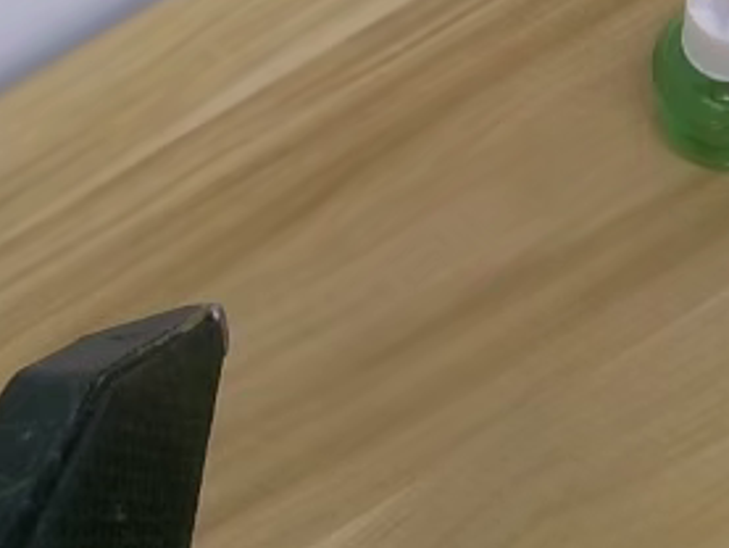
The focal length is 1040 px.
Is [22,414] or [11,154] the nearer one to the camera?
[22,414]

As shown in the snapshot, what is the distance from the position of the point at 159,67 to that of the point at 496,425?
0.186 meters

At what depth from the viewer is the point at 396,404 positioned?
304 mm

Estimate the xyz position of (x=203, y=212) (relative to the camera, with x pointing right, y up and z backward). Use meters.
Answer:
(-0.053, 0.021, -0.355)

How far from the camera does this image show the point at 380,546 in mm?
289

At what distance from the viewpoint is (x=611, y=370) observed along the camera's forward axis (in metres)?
0.288

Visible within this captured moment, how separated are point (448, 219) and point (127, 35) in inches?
5.99

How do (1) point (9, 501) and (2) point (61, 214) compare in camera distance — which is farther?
(2) point (61, 214)

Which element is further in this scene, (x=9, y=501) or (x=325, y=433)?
(x=325, y=433)

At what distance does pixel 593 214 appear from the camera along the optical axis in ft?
1.009

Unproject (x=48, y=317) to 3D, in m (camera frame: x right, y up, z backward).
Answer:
(-0.104, -0.014, -0.359)

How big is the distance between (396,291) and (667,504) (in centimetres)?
10.2

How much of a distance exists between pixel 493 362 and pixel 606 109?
3.51 inches

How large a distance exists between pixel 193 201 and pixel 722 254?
0.174 metres

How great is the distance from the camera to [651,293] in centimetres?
29.2

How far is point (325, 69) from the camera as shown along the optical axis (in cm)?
36.2

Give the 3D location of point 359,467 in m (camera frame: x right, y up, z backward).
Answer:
(-0.001, -0.055, -0.300)

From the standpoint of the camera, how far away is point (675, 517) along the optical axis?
0.269 m

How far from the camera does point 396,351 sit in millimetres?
311

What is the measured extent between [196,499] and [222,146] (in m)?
0.274

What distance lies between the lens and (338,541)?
0.293 m
